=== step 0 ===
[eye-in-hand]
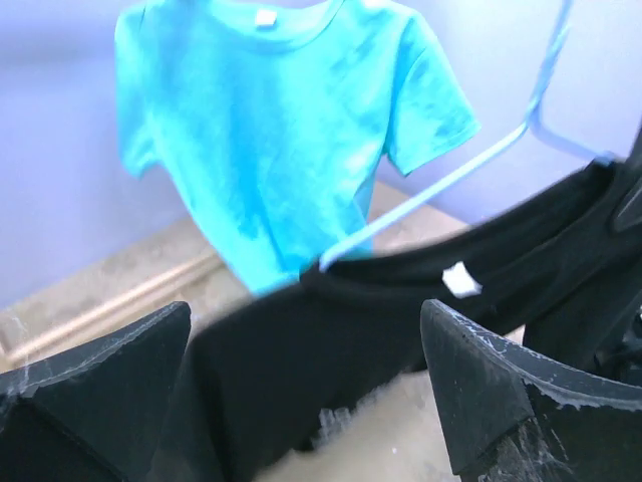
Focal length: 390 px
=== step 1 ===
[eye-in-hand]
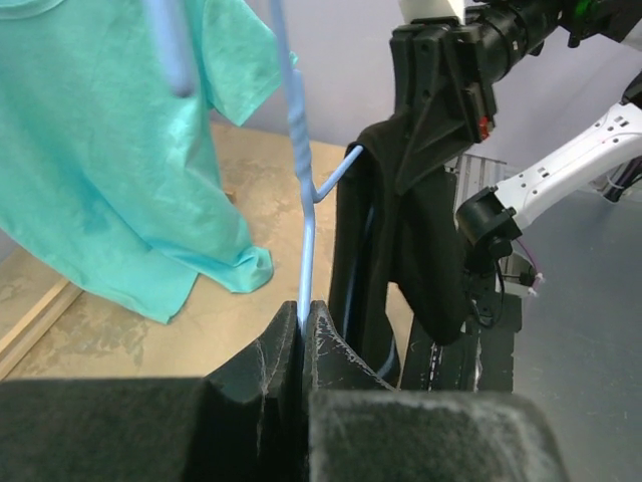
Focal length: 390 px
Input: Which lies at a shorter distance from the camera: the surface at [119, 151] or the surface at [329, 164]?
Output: surface at [119, 151]
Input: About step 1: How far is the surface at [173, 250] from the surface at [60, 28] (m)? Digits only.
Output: 0.339
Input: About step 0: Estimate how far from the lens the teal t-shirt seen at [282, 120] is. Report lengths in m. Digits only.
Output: 0.576
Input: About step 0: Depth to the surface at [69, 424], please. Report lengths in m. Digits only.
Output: 0.078
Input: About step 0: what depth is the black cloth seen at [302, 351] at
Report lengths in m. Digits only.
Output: 0.241
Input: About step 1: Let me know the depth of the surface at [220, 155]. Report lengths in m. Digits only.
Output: 0.865
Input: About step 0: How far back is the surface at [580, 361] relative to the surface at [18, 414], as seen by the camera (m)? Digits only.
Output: 0.328
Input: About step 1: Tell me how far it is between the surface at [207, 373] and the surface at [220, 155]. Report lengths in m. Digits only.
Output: 0.496
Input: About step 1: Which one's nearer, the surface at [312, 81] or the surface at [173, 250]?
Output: surface at [173, 250]
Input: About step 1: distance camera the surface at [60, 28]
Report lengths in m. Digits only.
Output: 0.419
